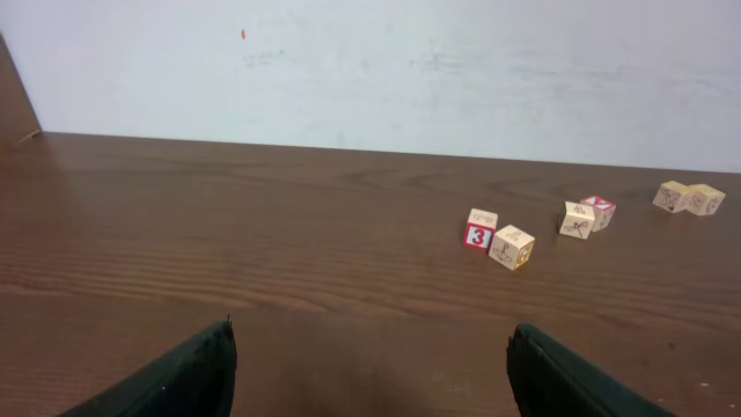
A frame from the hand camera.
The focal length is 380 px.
Prompt: How far are the fingers' ends from the pale end block seen at 577,221? Roughly is fine.
Response: ~40 centimetres

Prompt: teleop check: sideways distance from claw to the tree cube seen at 513,243? Roughly is fine.
Response: right 14 centimetres

Prompt: How far ahead along the tool axis is the tree cube seen at 513,243 from the TCP? Roughly is fine.
Response: ~25 centimetres

